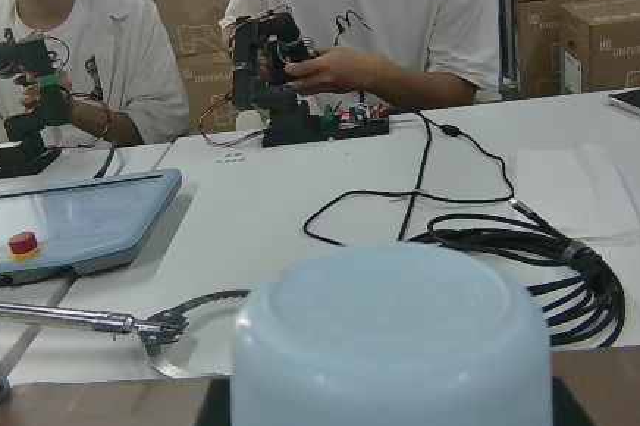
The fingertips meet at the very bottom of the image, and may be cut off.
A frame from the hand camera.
Operator: Distance of the cup seen at x=391, y=379 from the gripper fingertips?
Robot: 6.1 centimetres.
